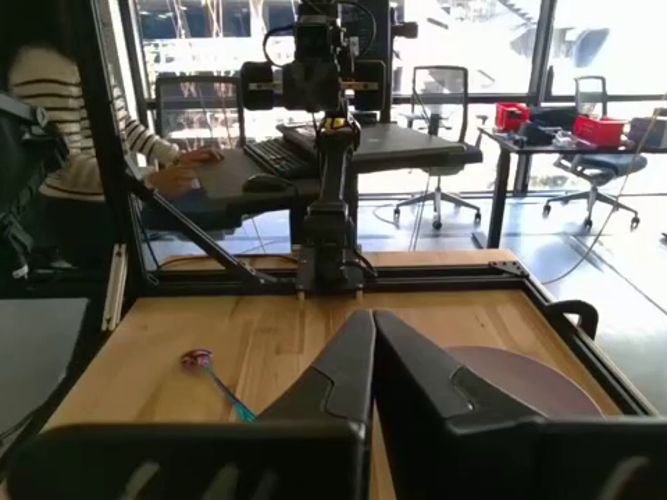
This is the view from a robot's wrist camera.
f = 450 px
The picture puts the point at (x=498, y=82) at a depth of 3.91 metres.
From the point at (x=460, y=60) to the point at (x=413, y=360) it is 4.23 metres.
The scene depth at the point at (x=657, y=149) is 2.40 metres.
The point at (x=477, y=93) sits 3.94 metres from the camera.
